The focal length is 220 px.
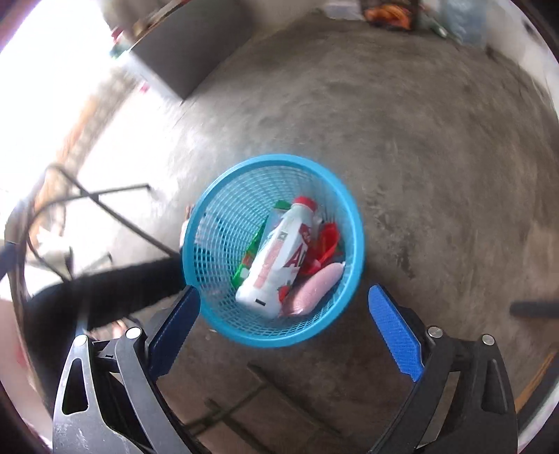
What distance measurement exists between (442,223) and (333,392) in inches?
18.29

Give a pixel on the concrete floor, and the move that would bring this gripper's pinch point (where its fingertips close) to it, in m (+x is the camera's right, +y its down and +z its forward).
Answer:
[419, 139], offset (0.355, -0.281, 0.327)

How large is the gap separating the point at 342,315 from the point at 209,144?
0.680 metres

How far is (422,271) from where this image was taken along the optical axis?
0.396 metres

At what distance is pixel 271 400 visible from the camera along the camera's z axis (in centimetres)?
41.5

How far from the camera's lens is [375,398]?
350 millimetres

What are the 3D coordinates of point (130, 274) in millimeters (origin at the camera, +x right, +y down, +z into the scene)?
(-313, 88, 349)

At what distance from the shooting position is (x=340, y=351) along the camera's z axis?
1.363 feet

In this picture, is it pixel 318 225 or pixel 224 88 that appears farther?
pixel 224 88

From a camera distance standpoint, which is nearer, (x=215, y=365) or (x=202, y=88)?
(x=215, y=365)

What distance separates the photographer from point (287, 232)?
0.338 metres

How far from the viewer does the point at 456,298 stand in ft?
1.154

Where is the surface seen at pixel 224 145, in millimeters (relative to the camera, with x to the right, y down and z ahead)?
(-204, -284, 658)

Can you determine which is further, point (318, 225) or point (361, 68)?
point (361, 68)

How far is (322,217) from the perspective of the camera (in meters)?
0.382

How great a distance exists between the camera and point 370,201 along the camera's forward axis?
1.540 feet

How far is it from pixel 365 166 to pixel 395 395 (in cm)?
56.0

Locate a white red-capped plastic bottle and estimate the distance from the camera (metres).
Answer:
[279,258], 0.314 metres

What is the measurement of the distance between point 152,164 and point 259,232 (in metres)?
0.709
